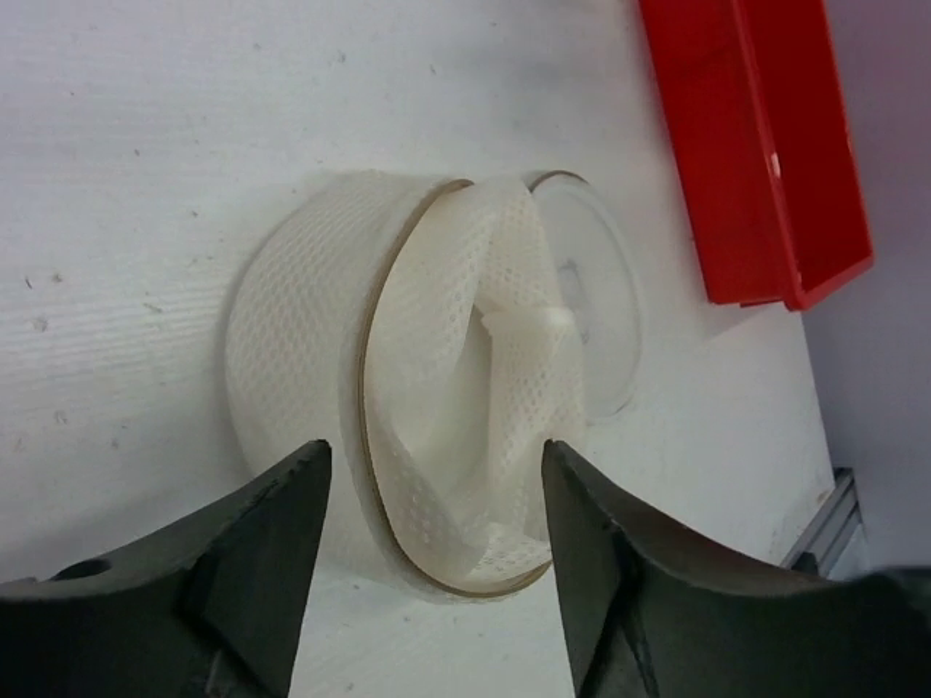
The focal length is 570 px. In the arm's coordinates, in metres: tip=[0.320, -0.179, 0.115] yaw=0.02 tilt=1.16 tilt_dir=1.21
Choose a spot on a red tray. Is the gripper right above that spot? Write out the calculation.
Red tray: pixel (745, 66)
Spot straight below the gripper: (391, 447)
Error right in the image ≈ 0.316 m
Error up in the image ≈ 0.289 m
Image right, in the arm's axes = (cos(yaw), sin(yaw)) = (cos(0.02), sin(0.02)) = (1.000, 0.020)
Image up, in the arm's axes = (-sin(yaw), cos(yaw)) = (-0.020, 1.000)
Move = error right · image right + error up · image up = 0.316 · (1.000, 0.020) + 0.289 · (-0.020, 1.000) = (0.310, 0.295) m
New position = tip + move = (0.320, -0.179) + (0.310, 0.295) = (0.630, 0.116) m
Distance to move = √(0.310² + 0.295²) = 0.428 m
Lined up (within 0.02 m)? 0.428 ≥ 0.02, so no
